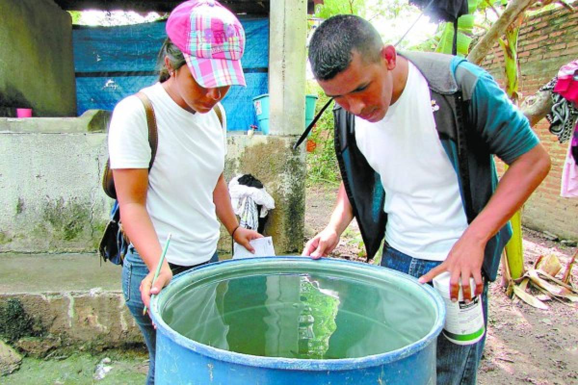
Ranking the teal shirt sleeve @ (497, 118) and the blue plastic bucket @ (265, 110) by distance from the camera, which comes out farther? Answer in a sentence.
Between the blue plastic bucket @ (265, 110) and the teal shirt sleeve @ (497, 118), the one that lies farther from the camera is the blue plastic bucket.
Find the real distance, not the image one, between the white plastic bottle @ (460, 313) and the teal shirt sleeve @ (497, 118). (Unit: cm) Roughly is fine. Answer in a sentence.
The white plastic bottle @ (460, 313) and the teal shirt sleeve @ (497, 118) are 45 cm apart.
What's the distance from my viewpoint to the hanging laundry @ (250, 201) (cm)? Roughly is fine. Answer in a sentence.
The hanging laundry @ (250, 201) lies at roughly 281 cm from the camera.
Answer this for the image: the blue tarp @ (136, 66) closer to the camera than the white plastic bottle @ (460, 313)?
no
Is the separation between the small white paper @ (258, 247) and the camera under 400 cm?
yes
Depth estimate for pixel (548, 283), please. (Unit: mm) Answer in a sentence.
Seen from the camera, pixel (548, 283) lies at a depth of 3182 mm.
